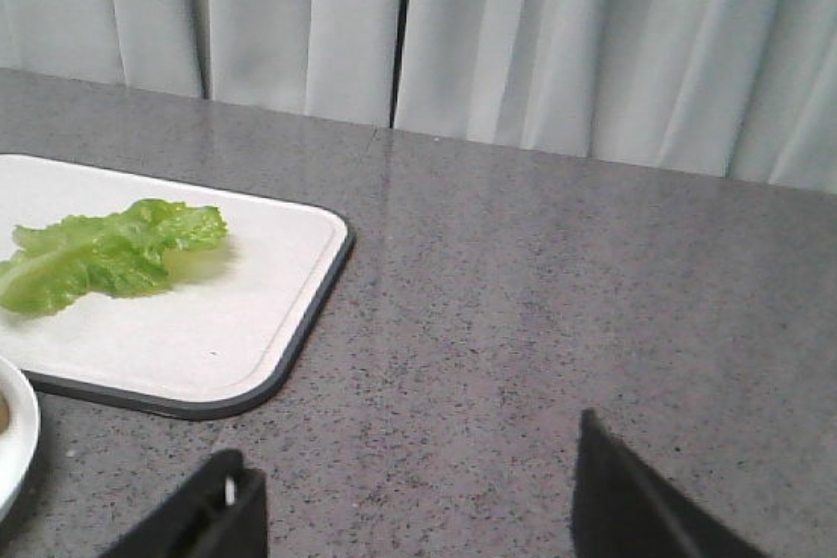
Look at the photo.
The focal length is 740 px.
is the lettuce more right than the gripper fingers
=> no
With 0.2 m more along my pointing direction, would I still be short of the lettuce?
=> yes
